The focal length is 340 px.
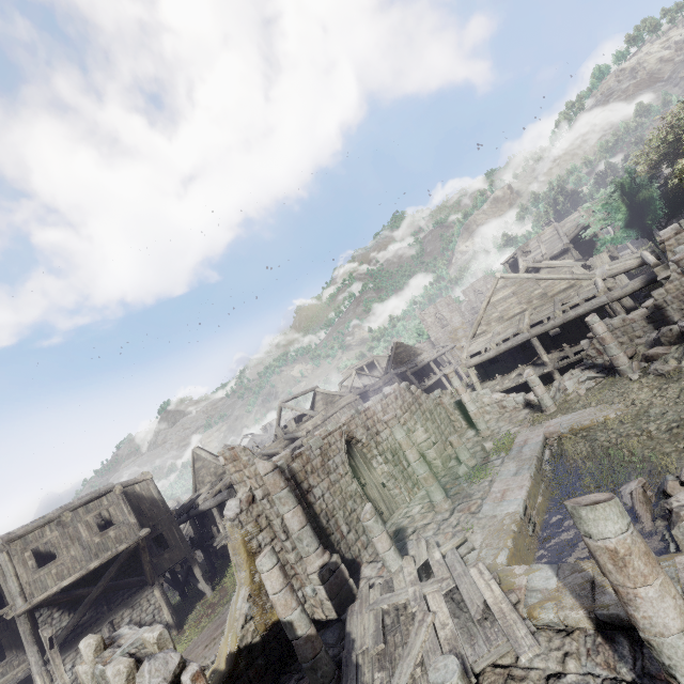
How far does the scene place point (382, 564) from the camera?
11594mm

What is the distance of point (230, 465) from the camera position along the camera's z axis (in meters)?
11.3

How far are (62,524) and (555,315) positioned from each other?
27.6 meters

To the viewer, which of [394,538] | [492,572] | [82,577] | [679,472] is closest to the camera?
[492,572]

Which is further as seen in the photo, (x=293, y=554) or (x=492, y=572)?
(x=293, y=554)

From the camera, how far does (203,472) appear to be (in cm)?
2736

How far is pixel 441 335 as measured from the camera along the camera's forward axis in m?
56.0

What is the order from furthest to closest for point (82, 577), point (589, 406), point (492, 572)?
point (82, 577) > point (589, 406) > point (492, 572)

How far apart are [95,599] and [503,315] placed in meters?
27.9

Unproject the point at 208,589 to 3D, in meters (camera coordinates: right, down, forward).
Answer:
(-7.93, 14.74, 20.38)

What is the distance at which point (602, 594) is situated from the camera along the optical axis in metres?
6.06

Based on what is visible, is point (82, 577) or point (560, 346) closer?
point (82, 577)

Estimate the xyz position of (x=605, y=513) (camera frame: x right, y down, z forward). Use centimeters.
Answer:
(268, 174, 347)

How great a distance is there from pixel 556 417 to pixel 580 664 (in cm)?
1143

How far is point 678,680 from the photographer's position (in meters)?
3.37

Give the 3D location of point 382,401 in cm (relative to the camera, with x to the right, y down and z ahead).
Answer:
(208, 308, 1778)

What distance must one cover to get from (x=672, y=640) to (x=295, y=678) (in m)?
8.88

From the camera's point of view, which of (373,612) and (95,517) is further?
(95,517)

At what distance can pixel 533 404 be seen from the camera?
19016mm

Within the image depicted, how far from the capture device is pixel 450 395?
879 inches

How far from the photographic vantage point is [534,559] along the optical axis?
8523mm

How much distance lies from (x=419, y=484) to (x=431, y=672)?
10985mm

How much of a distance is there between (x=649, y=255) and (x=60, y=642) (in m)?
33.8
